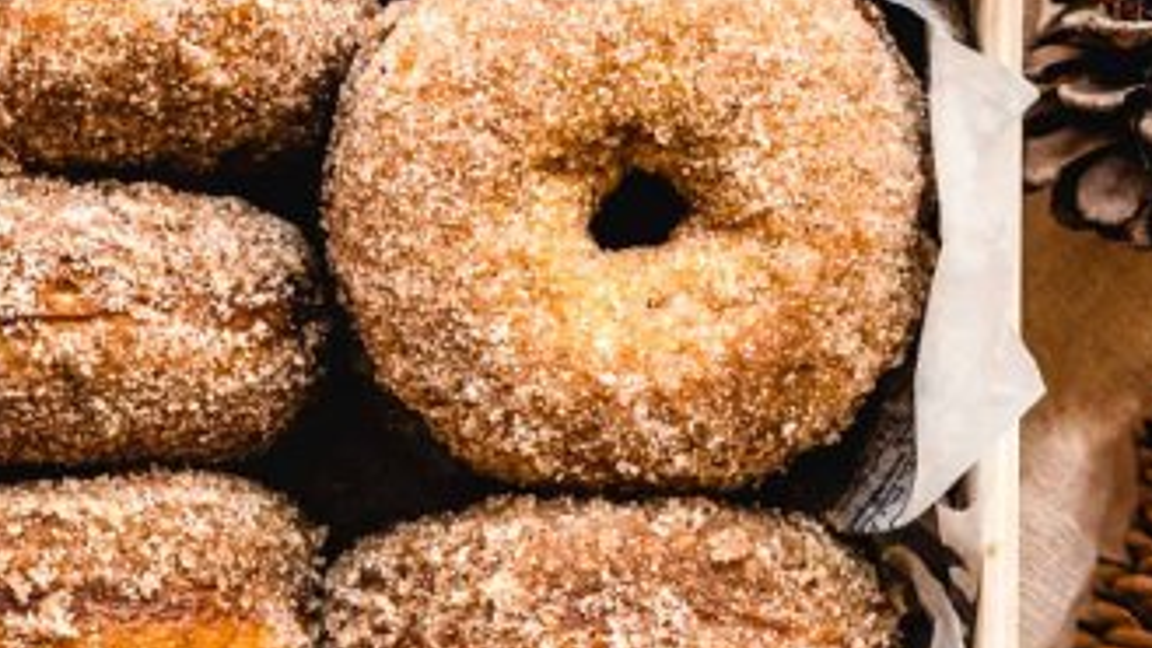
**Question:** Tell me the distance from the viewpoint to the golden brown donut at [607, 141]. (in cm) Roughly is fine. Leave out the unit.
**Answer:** 49

